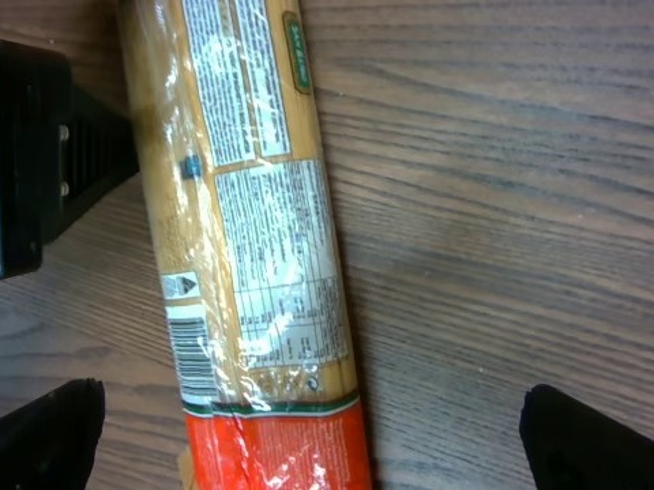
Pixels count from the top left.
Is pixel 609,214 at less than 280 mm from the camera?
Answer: yes
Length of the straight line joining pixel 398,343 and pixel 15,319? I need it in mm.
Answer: The distance is about 227 mm.
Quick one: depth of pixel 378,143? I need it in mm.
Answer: Around 190 mm.
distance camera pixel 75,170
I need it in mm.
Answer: Looks like 158 mm.
